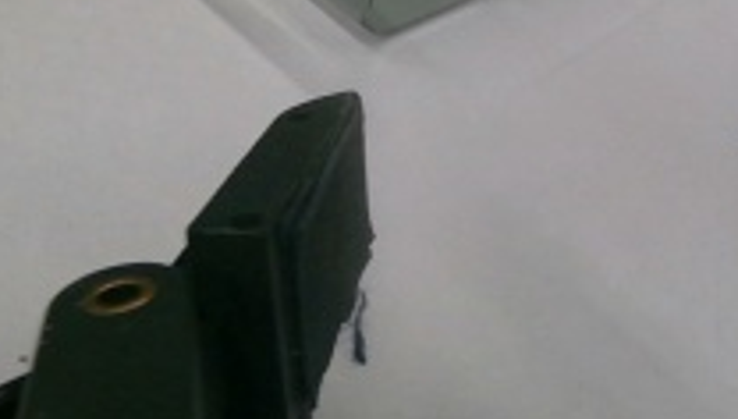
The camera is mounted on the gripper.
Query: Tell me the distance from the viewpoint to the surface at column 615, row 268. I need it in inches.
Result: approximately 6.9 in
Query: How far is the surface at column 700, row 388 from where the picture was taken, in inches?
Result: approximately 6.2 in
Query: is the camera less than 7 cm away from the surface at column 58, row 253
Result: no
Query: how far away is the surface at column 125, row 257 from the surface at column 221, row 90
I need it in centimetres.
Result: approximately 5.1 cm
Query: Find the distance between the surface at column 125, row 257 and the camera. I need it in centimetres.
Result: approximately 15.9 cm
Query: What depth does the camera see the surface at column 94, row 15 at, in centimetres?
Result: approximately 20.1 cm
